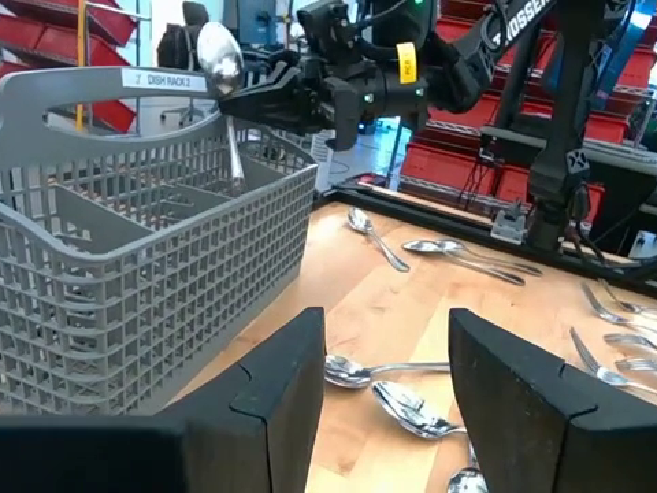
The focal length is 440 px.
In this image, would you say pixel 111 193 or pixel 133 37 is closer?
pixel 111 193

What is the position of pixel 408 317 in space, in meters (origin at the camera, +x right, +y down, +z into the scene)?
(0.087, 0.076, 0.474)

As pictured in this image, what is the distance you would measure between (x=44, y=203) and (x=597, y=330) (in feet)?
1.855

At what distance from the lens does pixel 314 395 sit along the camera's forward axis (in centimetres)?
8.4

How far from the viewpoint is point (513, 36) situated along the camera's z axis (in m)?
0.491

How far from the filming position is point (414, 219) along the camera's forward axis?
2.522 feet

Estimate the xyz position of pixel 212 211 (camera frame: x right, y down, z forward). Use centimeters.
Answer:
(-7.5, -2.3, 29.4)

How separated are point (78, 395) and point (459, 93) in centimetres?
42.5

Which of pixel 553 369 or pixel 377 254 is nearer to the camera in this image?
pixel 553 369

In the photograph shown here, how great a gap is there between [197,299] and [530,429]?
0.271 metres

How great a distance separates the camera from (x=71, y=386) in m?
0.247

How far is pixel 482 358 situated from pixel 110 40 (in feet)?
12.393

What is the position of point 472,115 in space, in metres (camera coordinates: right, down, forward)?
(0.804, -0.726, 2.423)

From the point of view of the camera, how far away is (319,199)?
769 mm

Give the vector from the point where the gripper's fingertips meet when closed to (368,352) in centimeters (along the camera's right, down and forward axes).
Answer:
(2.1, 7.7, 29.6)

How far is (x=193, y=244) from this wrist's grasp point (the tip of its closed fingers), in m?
0.204

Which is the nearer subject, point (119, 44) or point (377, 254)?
point (377, 254)

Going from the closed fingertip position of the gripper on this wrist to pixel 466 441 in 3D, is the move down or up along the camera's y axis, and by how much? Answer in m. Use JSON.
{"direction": "down", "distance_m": 0.124}

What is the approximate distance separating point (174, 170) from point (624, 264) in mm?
687

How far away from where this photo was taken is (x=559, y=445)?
0.061 meters

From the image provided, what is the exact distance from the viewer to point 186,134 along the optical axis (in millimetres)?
396

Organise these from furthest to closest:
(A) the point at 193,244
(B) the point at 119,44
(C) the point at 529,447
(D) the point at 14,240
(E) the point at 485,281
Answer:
(B) the point at 119,44 > (E) the point at 485,281 > (A) the point at 193,244 > (D) the point at 14,240 > (C) the point at 529,447

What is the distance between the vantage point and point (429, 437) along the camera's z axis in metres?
0.311

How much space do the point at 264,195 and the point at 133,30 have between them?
3577 mm

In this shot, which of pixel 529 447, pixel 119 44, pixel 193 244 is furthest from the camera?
pixel 119 44

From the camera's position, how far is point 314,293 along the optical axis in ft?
1.608

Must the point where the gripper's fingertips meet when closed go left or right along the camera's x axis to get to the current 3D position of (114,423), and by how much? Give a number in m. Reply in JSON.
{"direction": "left", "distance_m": 0.033}
